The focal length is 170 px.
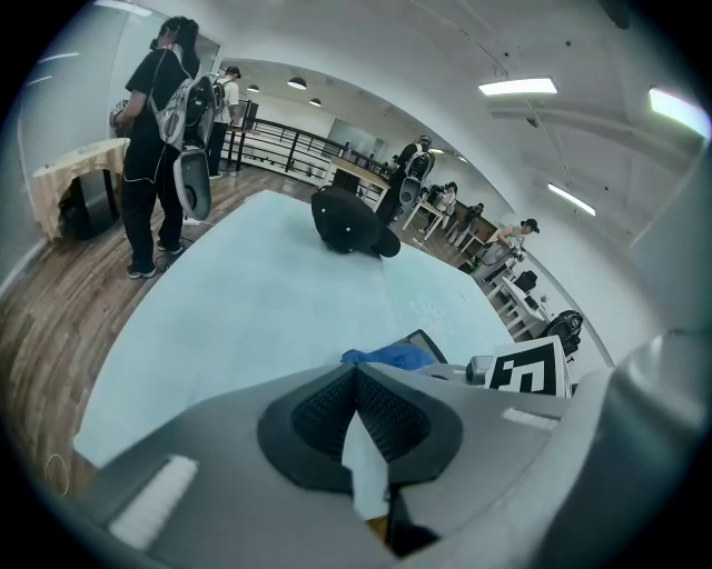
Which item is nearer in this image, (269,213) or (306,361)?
(306,361)

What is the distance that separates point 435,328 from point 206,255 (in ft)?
1.758

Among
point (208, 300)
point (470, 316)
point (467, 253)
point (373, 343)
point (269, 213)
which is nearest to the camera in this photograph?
point (208, 300)

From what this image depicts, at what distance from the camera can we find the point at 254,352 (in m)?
0.192

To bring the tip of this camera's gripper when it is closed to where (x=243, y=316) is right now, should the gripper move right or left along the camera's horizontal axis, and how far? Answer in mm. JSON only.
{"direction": "left", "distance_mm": 170}

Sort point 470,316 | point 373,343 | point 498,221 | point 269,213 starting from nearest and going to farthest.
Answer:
point 373,343 < point 269,213 < point 470,316 < point 498,221

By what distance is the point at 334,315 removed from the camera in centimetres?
29.7

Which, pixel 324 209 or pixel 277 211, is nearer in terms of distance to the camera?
pixel 324 209

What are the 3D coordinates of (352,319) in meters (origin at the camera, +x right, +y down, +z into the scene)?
(-0.003, 0.074, 0.307)

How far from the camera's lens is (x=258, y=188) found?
2137 millimetres

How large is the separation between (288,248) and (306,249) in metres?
0.044

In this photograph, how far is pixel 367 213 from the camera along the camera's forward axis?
373mm

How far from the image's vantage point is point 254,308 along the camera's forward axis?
23.6cm

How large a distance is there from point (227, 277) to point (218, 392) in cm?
18.3

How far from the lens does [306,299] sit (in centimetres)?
29.4

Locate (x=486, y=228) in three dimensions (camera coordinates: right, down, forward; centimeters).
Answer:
(421.0, -162.5, 436.6)

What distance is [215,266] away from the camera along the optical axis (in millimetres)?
249

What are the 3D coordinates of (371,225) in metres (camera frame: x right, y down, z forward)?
(0.041, -0.129, 0.382)

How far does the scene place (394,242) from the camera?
1.487ft

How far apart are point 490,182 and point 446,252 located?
215.7 centimetres

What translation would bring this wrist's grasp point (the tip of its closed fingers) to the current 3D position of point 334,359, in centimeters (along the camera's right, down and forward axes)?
(-3.7, 6.7, 12.6)

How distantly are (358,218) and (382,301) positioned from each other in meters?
0.198

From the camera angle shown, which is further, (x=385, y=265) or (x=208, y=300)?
(x=385, y=265)

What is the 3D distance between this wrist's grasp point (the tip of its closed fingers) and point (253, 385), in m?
0.157

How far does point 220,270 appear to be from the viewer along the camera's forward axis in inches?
9.79

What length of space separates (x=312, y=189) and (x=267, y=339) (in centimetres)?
335.7

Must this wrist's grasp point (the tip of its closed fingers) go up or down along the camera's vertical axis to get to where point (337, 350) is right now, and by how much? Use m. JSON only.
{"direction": "down", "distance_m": 0.058}
